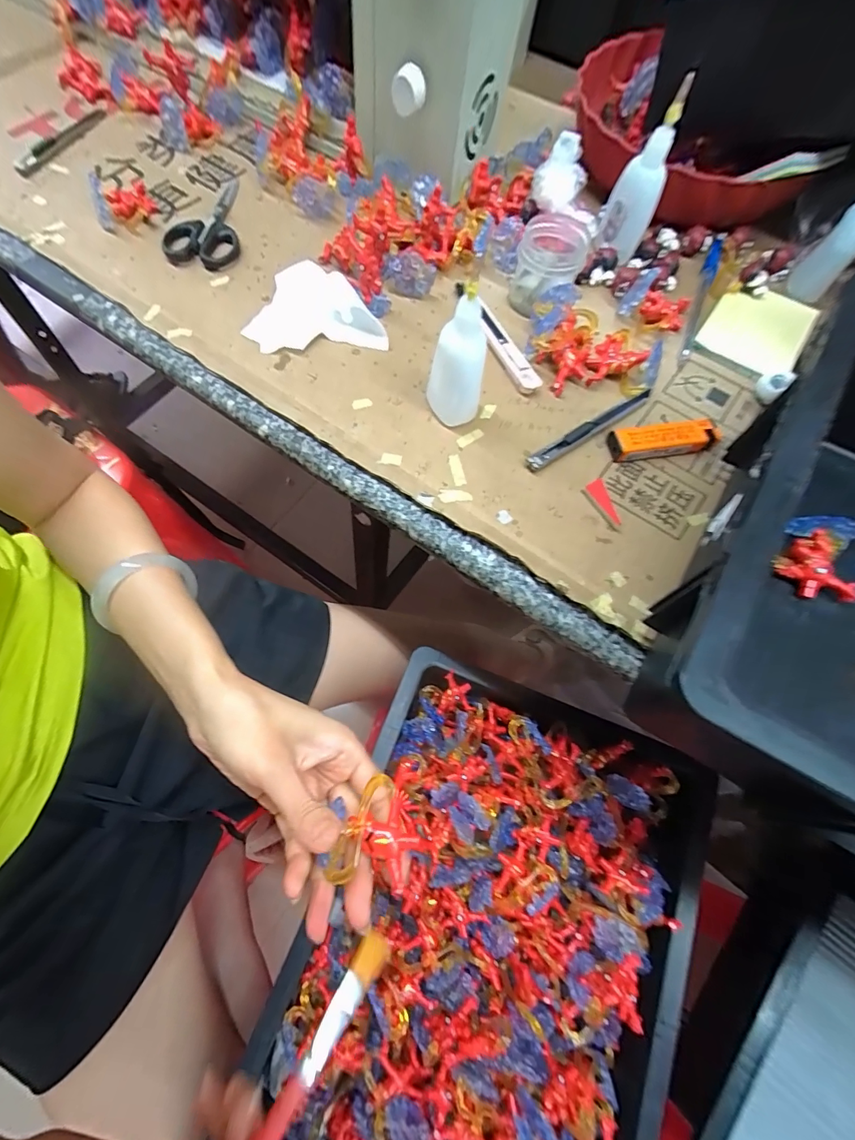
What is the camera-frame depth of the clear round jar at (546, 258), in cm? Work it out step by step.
Opposite edges: (561, 212), (528, 318)
Real span across the view ≈ 9.2 cm
Span in pixels = sqrt((561 - 528)^2 + (318 - 212)^2) = 111 px
Focal length ≈ 420 px
Depth = focal length * real span / span in pixels = 420 * 9.2 / 111 = 34.8 cm
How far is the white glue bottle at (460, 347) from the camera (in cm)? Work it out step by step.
Opposite edges: (470, 283), (448, 428)
Real span across the view ≈ 9.9 cm
Span in pixels = sqrt((470 - 448)^2 + (428 - 283)^2) = 147 px
Depth = focal length * real span / span in pixels = 420 * 9.9 / 147 = 28.3 cm
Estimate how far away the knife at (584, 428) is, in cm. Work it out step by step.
Opposite edges: (526, 468), (649, 393)
Real span across the view ≈ 11.0 cm
Span in pixels = sqrt((649 - 526)^2 + (468 - 393)^2) = 144 px
Depth = focal length * real span / span in pixels = 420 * 11.0 / 144 = 32.1 cm
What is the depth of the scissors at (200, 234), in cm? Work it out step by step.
Opposite edges: (161, 246), (238, 187)
Real span across the view ≈ 9.2 cm
Span in pixels = sqrt((238 - 161)^2 + (246 - 187)^2) = 97 px
Depth = focal length * real span / span in pixels = 420 * 9.2 / 97 = 39.8 cm
